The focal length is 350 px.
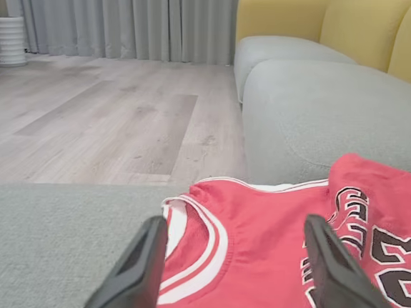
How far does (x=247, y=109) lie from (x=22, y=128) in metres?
1.051

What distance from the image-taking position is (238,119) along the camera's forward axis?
1.875 m

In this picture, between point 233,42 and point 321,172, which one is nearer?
point 321,172

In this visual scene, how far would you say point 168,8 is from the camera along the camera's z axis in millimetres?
3385

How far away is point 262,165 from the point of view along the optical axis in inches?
28.28

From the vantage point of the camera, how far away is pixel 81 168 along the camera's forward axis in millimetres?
1267

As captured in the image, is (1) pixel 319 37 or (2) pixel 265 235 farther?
(1) pixel 319 37

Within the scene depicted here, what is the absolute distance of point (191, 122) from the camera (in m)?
1.794

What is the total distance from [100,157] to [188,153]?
33.5 cm

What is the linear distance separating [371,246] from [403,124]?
486 mm

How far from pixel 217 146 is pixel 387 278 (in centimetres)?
127.2

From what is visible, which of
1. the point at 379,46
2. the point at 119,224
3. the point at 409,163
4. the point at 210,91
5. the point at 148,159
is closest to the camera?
the point at 119,224

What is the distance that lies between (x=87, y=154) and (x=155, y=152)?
26.1 cm

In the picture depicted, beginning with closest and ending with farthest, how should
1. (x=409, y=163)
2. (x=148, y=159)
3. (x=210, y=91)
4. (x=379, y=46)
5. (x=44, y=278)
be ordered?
1. (x=44, y=278)
2. (x=409, y=163)
3. (x=148, y=159)
4. (x=379, y=46)
5. (x=210, y=91)

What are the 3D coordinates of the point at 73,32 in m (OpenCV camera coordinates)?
(-1.219, -1.118, 3.496)

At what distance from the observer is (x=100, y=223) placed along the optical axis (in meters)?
0.310

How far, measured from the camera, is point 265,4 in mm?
2591

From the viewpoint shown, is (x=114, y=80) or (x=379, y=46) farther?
(x=114, y=80)

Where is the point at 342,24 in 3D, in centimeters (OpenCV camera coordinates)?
(80.6, -76.0, 208.4)

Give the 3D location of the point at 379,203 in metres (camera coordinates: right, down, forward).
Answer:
(0.157, 0.044, 0.301)

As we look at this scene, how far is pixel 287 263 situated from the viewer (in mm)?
238

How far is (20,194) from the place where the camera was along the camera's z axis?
0.371m

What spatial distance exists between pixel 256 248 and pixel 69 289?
13.1cm
